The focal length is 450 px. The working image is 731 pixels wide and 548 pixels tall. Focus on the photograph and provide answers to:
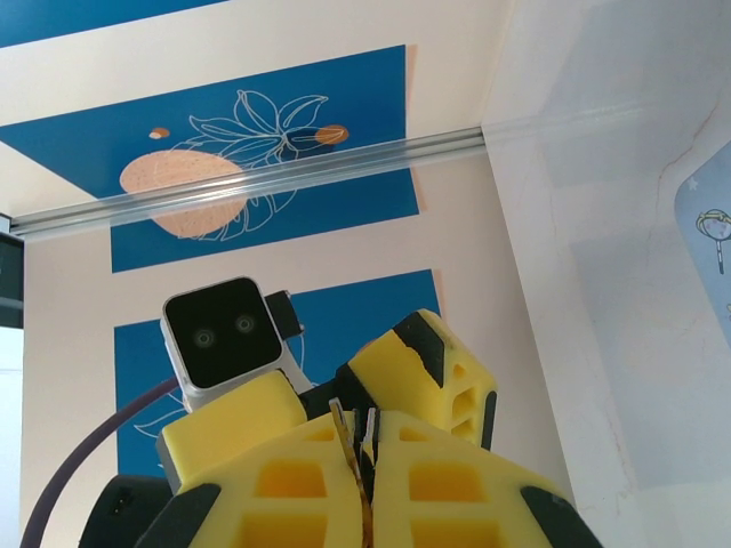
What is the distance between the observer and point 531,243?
63.0cm

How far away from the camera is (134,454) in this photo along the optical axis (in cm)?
80.0

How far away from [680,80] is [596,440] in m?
0.407

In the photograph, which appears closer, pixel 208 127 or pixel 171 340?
pixel 171 340

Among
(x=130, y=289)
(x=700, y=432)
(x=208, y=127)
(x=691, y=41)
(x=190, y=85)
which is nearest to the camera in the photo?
(x=691, y=41)

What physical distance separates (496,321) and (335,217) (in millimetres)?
352

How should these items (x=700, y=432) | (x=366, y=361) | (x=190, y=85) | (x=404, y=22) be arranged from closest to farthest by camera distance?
(x=366, y=361)
(x=700, y=432)
(x=404, y=22)
(x=190, y=85)

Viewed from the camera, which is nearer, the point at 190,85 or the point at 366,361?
the point at 366,361

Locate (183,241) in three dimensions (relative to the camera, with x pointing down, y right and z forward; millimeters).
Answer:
(-64, -354, 881)

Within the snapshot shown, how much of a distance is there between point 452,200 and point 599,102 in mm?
460

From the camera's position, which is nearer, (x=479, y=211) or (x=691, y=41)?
(x=691, y=41)

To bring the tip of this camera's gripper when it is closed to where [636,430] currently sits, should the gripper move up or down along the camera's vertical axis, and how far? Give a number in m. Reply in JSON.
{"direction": "down", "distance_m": 0.116}

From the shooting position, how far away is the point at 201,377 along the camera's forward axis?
0.182 meters

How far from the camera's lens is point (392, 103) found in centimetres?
72.7

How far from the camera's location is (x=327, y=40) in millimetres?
576

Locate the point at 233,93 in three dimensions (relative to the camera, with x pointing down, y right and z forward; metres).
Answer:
(-0.262, -0.187, 0.645)

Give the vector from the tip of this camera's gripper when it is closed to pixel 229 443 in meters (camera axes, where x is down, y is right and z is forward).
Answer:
(0.008, -0.034, 0.015)

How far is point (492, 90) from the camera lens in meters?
0.677

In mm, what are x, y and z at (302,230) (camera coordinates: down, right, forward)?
(-84, -117, 863)

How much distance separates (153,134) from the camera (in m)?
0.707

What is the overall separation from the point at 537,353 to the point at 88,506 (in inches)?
32.78

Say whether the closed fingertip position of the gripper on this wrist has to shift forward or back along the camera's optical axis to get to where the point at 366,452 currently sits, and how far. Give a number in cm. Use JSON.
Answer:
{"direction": "back", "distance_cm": 2.0}

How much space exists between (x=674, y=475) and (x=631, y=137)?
28.1 centimetres

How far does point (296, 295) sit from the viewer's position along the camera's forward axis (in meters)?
0.835

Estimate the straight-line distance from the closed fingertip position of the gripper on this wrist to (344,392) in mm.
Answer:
86

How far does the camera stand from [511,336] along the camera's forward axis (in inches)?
30.40

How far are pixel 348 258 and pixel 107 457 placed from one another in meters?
0.567
